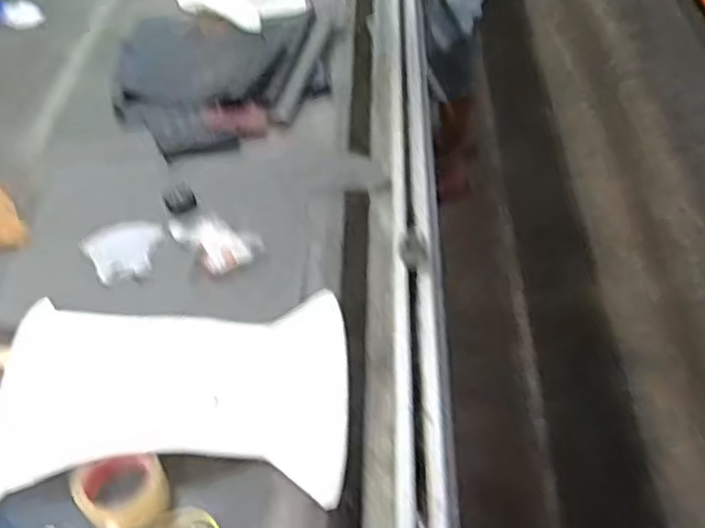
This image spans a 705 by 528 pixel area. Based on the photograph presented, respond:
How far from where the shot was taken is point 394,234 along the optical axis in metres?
1.050

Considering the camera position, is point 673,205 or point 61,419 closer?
point 61,419

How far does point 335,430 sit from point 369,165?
48.3 centimetres

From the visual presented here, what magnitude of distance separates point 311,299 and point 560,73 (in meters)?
1.788

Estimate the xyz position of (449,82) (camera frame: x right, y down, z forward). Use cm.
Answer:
(24.3, -47.5, 197.2)

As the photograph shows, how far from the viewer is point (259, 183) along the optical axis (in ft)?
3.694

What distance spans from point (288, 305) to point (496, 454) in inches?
27.73

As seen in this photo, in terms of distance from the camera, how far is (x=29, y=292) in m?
1.021

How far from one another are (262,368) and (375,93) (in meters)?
0.617

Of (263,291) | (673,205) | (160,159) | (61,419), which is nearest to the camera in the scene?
(61,419)

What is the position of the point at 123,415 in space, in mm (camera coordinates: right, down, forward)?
(-287, 188, 865)

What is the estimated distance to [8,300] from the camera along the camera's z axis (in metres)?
1.009

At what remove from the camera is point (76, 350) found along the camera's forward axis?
934 mm

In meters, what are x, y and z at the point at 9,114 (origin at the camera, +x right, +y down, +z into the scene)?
(-0.656, -0.285, 1.322)

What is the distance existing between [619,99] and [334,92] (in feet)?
4.431

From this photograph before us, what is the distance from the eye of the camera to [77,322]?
0.981 metres

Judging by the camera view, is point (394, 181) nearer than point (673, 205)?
Yes

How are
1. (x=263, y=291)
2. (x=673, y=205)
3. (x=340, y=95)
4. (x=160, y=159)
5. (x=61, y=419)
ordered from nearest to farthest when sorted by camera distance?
(x=61, y=419) → (x=263, y=291) → (x=160, y=159) → (x=340, y=95) → (x=673, y=205)

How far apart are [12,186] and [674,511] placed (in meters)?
1.402

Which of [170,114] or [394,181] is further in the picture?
[170,114]

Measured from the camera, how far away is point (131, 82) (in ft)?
4.406

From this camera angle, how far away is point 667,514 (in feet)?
4.969

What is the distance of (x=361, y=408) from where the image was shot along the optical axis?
88.2cm
